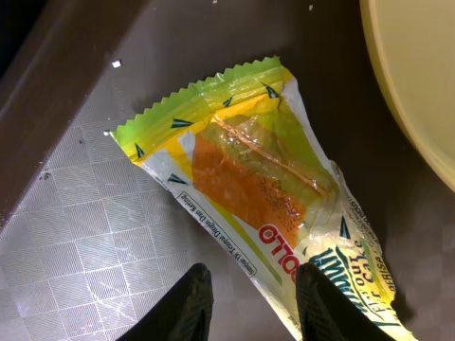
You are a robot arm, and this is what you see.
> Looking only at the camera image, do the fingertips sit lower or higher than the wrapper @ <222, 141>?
Lower
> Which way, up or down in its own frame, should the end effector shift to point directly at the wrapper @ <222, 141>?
Up
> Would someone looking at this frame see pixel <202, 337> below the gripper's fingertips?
Yes
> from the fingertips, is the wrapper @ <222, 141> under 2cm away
No
